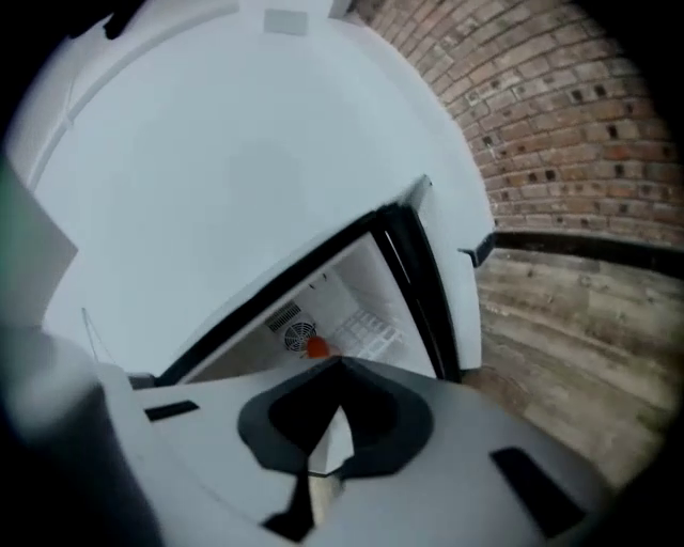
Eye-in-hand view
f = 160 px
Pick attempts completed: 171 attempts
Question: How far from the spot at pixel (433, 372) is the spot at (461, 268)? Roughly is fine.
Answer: Approximately 33 cm.

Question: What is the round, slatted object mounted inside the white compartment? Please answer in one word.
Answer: Fan

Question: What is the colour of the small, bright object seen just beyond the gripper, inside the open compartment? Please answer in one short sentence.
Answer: The small object is orange.

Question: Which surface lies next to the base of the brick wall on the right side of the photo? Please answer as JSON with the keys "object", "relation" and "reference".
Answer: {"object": "wooden floor", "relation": "next to", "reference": "brick wall"}

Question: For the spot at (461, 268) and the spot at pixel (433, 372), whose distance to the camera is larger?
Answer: The spot at (461, 268) is deeper.

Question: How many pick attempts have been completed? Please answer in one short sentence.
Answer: A total of 171 pick attempts have been completed.

